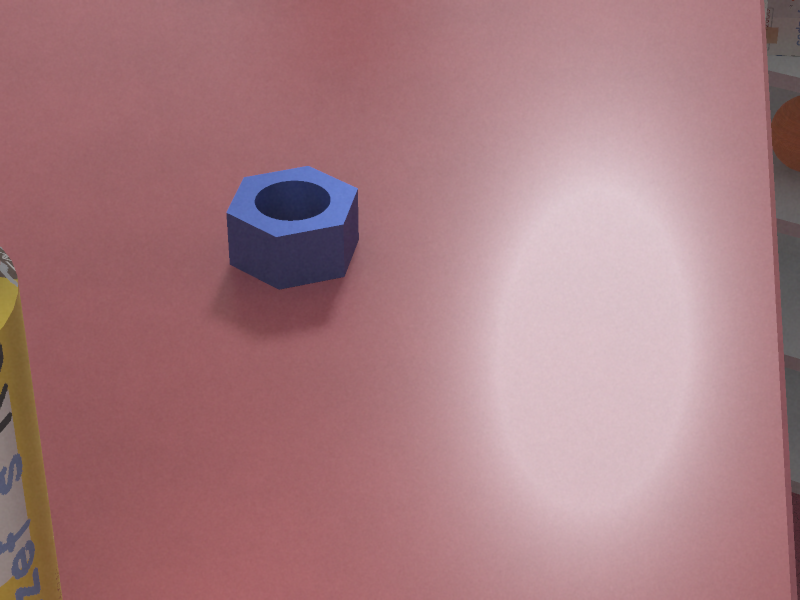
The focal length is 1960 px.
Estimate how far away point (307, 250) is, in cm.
62.4
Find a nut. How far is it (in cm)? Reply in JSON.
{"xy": [293, 227], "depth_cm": 62.2}
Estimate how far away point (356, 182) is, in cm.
68.3
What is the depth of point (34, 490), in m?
0.423
